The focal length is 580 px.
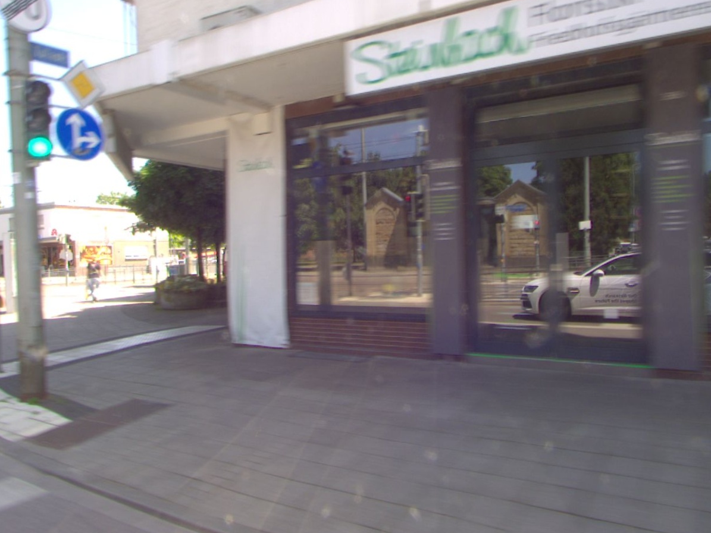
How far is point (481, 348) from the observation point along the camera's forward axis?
6.81 meters

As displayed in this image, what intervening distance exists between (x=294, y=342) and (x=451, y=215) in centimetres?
288

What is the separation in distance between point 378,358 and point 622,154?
3.48 meters

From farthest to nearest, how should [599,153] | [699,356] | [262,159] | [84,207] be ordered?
[84,207] > [262,159] > [599,153] > [699,356]

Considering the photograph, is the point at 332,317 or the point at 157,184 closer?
the point at 332,317

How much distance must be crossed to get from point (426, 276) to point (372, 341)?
3.49 feet

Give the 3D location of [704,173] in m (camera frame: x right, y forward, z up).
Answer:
(3.32, 5.72, 0.85)

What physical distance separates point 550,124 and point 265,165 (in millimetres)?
4172

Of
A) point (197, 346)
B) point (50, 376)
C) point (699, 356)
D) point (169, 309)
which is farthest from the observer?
point (169, 309)

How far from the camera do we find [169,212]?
1534 cm

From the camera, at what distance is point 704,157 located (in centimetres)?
566

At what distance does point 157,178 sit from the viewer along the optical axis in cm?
1478

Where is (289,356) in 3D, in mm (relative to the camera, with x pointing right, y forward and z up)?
(-873, 7628, -1135)

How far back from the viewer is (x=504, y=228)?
1426cm

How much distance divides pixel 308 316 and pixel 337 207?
4.90 ft

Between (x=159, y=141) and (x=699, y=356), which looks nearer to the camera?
(x=699, y=356)

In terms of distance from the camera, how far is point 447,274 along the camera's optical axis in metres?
6.80

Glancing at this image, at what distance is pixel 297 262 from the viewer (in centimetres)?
811

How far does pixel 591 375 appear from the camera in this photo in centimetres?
614

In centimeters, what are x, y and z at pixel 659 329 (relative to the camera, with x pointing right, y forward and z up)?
(292, 576, -58)

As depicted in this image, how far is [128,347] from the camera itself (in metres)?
9.14

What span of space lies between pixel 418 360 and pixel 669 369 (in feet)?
8.65

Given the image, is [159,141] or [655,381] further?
[159,141]
